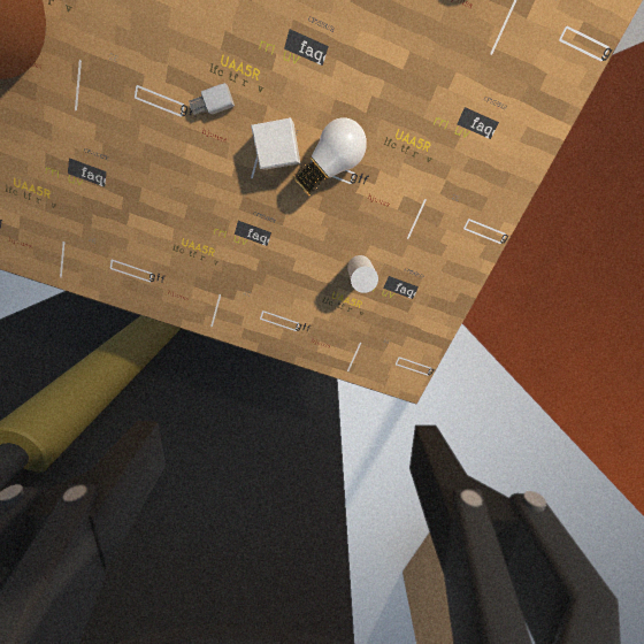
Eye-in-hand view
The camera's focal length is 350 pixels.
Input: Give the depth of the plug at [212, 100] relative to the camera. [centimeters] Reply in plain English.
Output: Roughly 32.8 cm.
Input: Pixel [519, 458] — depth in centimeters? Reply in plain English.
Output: Looks like 130.2 cm.
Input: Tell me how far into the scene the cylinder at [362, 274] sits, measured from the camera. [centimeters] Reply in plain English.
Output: It's 34.8 cm away.
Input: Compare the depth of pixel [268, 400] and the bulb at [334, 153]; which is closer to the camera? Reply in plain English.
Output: Pretty sure it's the bulb at [334, 153].
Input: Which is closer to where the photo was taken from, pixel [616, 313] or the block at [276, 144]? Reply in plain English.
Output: It's the block at [276, 144].
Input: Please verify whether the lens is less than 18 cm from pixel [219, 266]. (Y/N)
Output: N
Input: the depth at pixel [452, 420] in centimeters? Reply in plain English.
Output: Approximately 124.1 cm.
